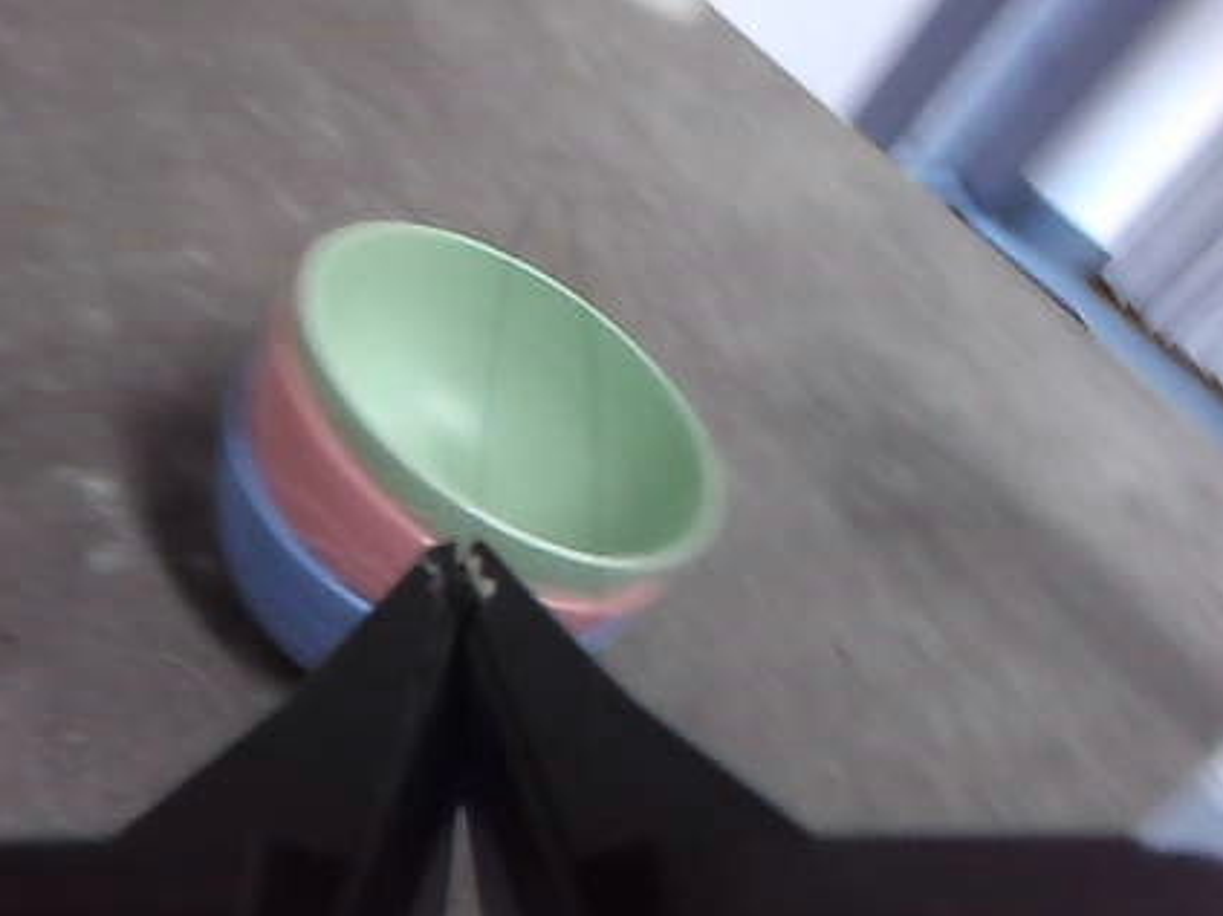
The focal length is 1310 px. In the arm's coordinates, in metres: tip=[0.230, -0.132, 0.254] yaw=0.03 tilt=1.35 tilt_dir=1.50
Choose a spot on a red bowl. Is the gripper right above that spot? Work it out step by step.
Red bowl: pixel (299, 446)
Spot straight below the gripper: below the picture
Gap right in the picture: about 0.015 m
Gap up in the picture: about 0.186 m
Picture right, in the arm's axes = (cos(yaw), sin(yaw)) = (cos(0.03), sin(0.03)) = (1.000, 0.030)
Picture up, in the arm's axes = (-sin(yaw), cos(yaw)) = (-0.030, 1.000)
Move = gap right * picture right + gap up * picture up = 0.015 * (1.000, 0.030) + 0.186 * (-0.030, 1.000) = (0.009, 0.186) m
New position = tip + move = (0.230, -0.132) + (0.009, 0.186) = (0.239, 0.054) m
Distance to move = sqrt(0.009^2 + 0.186^2) = 0.186 m
Lined up (within 0.02 m)? 0.186 >= 0.02, so no
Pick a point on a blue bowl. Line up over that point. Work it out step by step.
Blue bowl: pixel (267, 562)
Spot straight below the gripper: below the picture
Gap right in the picture: about 0.019 m
Gap up in the picture: about 0.174 m
Picture right, in the arm's axes = (cos(yaw), sin(yaw)) = (cos(0.03), sin(0.03)) = (1.000, 0.030)
Picture up, in the arm's axes = (-sin(yaw), cos(yaw)) = (-0.030, 1.000)
Move = gap right * picture right + gap up * picture up = 0.019 * (1.000, 0.030) + 0.174 * (-0.030, 1.000) = (0.014, 0.175) m
New position = tip + move = (0.230, -0.132) + (0.014, 0.175) = (0.244, 0.043) m
Distance to move = sqrt(0.014^2 + 0.175^2) = 0.176 m
Lined up to begin with (within 0.02 m)? 0.176 >= 0.02, so no
